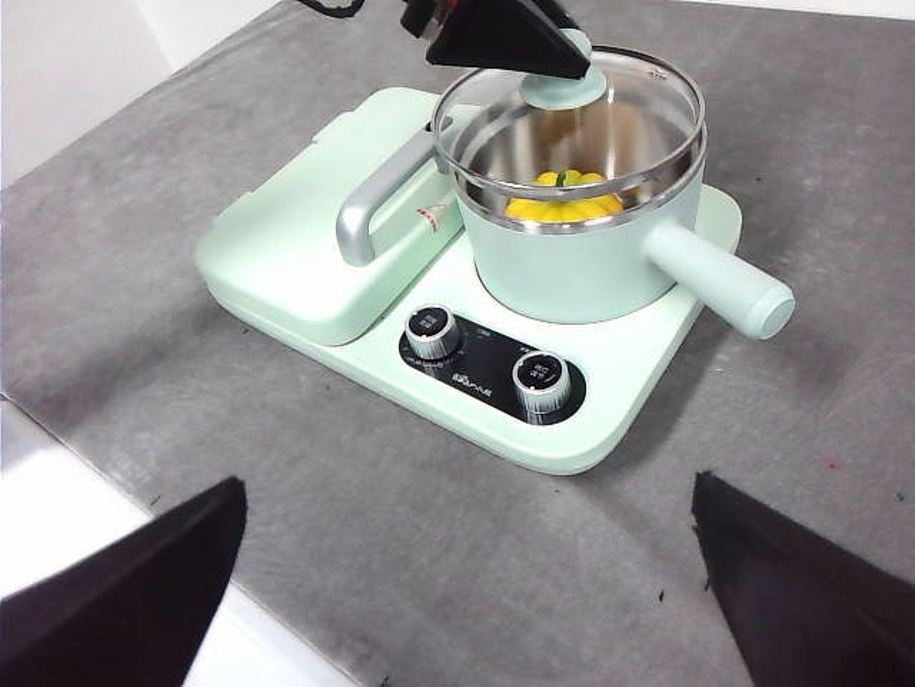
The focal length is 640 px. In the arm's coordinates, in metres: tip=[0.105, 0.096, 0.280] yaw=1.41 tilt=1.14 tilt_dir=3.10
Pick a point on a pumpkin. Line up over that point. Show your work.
Pumpkin: pixel (568, 208)
Spot straight below the gripper: below the image
Error right in the image ≈ 0.029 m
Error up in the image ≈ 0.240 m
Image right, in the arm's axes = (cos(yaw), sin(yaw)) = (cos(1.41), sin(1.41)) = (0.160, 0.987)
Image up, in the arm's axes = (-sin(yaw), cos(yaw)) = (-0.987, 0.160)
Move = error right × image right + error up × image up = 0.029 × (0.160, 0.987) + 0.240 × (-0.987, 0.160) = (-0.232, 0.067) m
Target = tip + move = (0.105, 0.096) + (-0.232, 0.067) = (-0.127, 0.163) m
Length of the move = √((-0.232)² + 0.067²) = 0.241 m
Lined up to begin with (within 0.02 m)? 0.241 ≥ 0.02, so no
